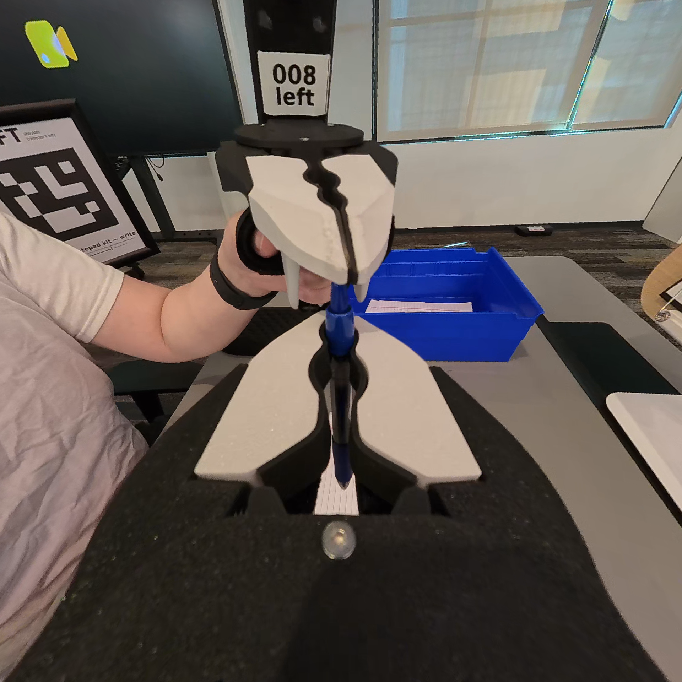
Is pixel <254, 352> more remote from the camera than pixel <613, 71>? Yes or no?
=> no
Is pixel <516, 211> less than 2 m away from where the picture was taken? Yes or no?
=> no
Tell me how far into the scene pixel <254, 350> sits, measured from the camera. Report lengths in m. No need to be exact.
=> about 0.5 m
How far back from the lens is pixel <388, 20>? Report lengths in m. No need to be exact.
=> about 2.0 m
